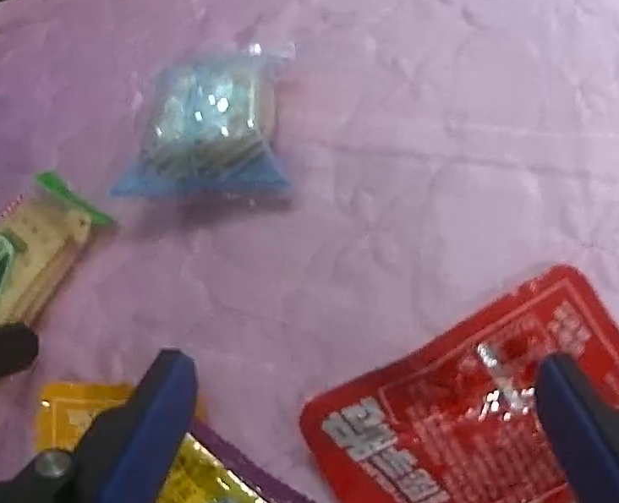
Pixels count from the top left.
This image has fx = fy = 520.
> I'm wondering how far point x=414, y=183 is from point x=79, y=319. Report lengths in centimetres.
12.8 cm.
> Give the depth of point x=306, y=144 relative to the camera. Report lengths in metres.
0.189 m.
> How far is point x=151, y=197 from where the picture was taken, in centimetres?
19.5 cm.
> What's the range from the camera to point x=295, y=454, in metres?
0.132 m.
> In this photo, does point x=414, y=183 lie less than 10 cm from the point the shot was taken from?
No.
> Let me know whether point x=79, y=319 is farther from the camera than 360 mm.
No.
